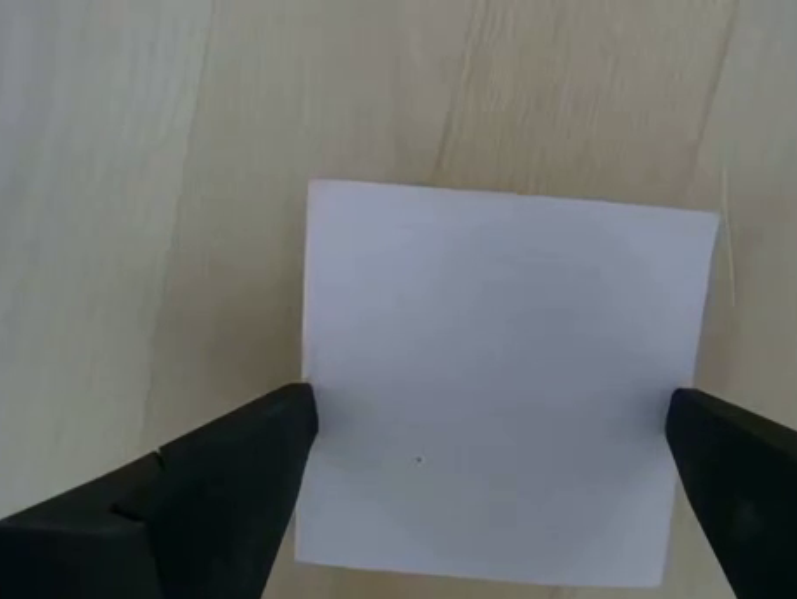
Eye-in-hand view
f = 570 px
[request] In the wrist image, what vertical offset does the pink square notepad at (505, 364) have from the end effector's pointing axis in m?
[reply] up 0.012 m
[request] Sideways move to line up with the pink square notepad at (505, 364), please. Answer in m.
[reply] right 0.002 m
